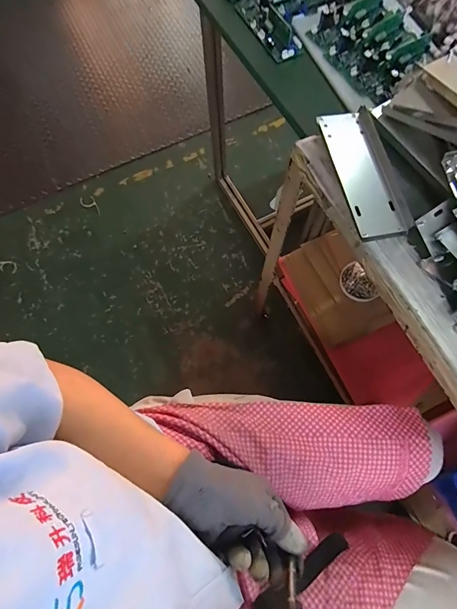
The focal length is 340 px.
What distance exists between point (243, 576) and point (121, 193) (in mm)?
1385

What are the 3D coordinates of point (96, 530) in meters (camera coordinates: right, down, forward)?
(-0.076, 0.132, 0.196)

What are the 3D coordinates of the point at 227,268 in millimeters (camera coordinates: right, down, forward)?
(-2, -135, 1291)

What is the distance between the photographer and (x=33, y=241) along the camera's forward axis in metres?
1.35

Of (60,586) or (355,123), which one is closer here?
(60,586)

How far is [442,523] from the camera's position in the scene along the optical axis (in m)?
0.65

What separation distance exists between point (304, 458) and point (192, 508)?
0.19 meters

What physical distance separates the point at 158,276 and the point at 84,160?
0.84m

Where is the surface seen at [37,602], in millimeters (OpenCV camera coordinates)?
(-86, 135, 153)

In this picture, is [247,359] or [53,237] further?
[53,237]

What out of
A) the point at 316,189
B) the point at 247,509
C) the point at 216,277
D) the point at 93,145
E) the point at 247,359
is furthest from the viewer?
the point at 93,145

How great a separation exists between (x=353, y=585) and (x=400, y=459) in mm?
166

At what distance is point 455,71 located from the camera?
0.49m

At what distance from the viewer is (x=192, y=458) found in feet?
1.03

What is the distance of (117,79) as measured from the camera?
66.08 inches

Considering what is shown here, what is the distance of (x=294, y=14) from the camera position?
69.8cm

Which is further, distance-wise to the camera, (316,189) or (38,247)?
(38,247)

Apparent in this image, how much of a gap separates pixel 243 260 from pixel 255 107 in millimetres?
761

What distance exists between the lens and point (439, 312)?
0.41 metres

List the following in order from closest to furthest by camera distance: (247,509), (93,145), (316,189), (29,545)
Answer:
(29,545)
(247,509)
(316,189)
(93,145)

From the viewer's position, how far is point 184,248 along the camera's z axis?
1318 mm

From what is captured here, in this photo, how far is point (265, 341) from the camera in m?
1.16

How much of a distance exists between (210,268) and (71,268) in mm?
531
